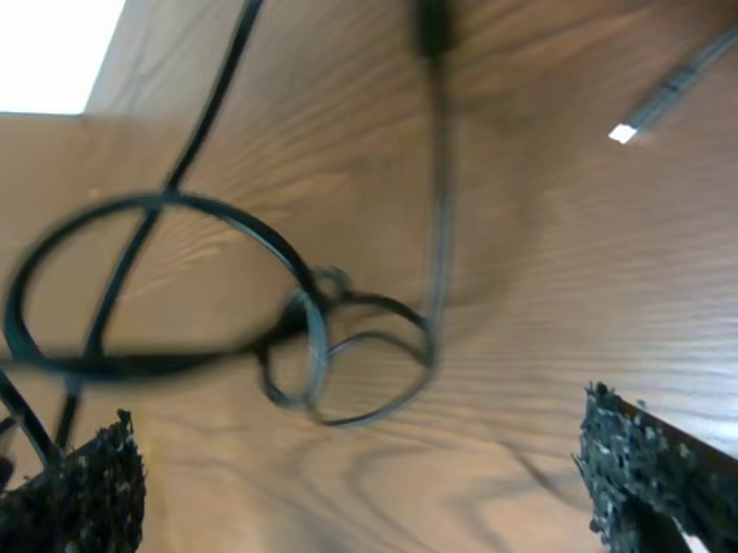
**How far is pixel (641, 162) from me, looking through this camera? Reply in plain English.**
Looks like 199 mm.

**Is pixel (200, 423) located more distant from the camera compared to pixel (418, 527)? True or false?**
true

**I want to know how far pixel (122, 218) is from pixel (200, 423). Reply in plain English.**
About 338 mm apart.

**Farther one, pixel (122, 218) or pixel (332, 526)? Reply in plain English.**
Looks like pixel (122, 218).

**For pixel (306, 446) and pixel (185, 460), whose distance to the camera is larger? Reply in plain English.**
That's pixel (185, 460).

